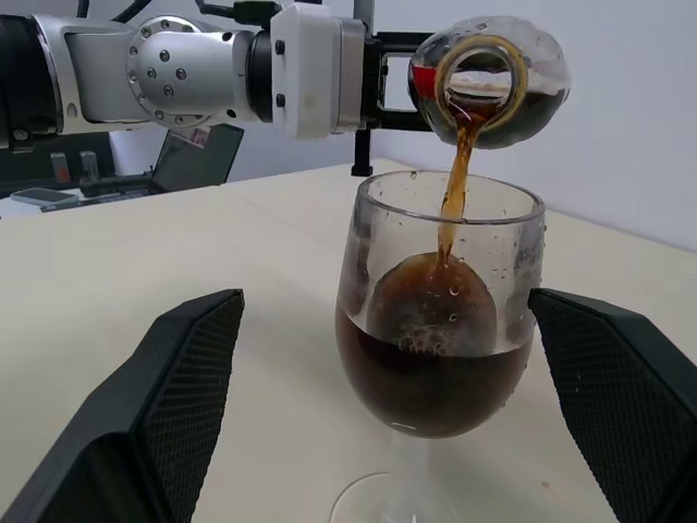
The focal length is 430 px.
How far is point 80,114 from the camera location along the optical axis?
22.6cm

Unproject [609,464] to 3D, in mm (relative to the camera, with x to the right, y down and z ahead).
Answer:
(46, 35, 73)

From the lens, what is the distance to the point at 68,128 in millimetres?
225

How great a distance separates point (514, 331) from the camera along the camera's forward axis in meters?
0.134

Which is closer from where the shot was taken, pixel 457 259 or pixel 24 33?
pixel 457 259

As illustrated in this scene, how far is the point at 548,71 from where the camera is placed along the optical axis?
134 millimetres

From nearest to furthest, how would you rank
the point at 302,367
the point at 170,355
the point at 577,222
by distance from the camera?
1. the point at 170,355
2. the point at 302,367
3. the point at 577,222

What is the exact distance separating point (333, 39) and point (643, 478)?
0.532 ft

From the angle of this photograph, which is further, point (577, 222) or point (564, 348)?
point (577, 222)

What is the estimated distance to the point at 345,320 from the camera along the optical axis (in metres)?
0.152

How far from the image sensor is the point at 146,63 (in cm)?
21.3

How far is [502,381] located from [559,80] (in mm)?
99

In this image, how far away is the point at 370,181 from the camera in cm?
14.9

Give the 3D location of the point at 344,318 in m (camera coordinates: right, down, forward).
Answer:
(0.001, 0.020, 0.152)

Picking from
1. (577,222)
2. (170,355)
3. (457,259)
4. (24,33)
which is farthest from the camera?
(577,222)

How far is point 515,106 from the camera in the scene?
138 millimetres

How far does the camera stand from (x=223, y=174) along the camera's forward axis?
2.851ft

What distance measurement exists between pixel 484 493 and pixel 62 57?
0.305m

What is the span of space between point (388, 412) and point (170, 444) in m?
0.094

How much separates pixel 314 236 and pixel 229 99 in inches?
11.38

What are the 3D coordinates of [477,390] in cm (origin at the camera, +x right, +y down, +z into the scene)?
(4.2, 4.0, 13.4)

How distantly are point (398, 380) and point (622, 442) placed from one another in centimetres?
7.4

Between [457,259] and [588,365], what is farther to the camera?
[457,259]
